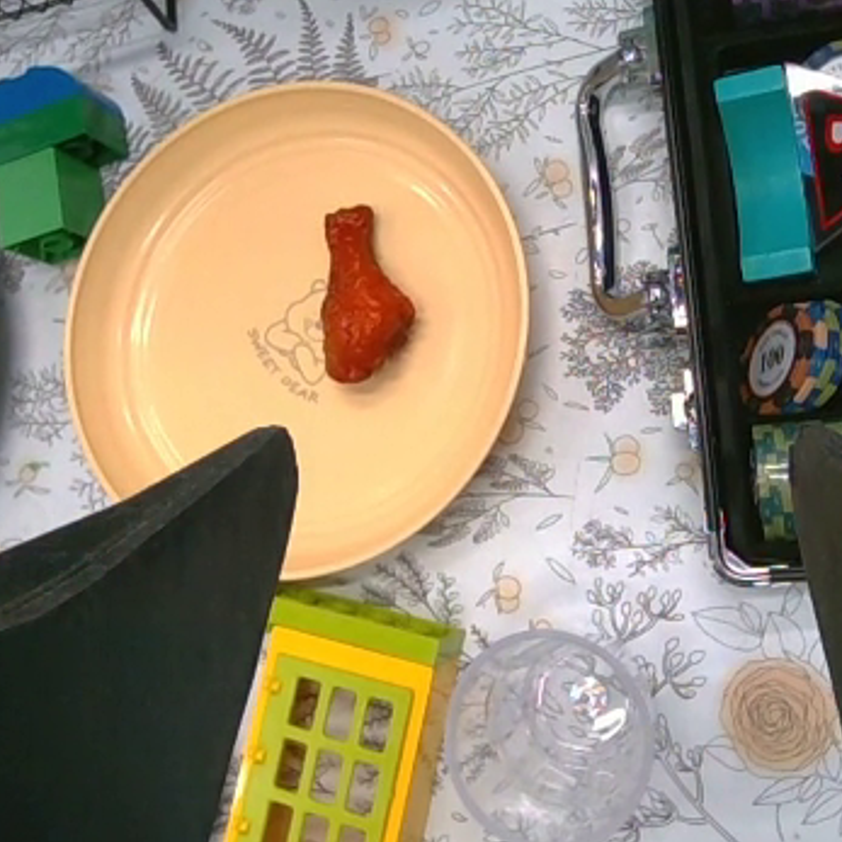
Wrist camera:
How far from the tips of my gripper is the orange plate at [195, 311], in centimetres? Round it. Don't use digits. Thirty centimetres
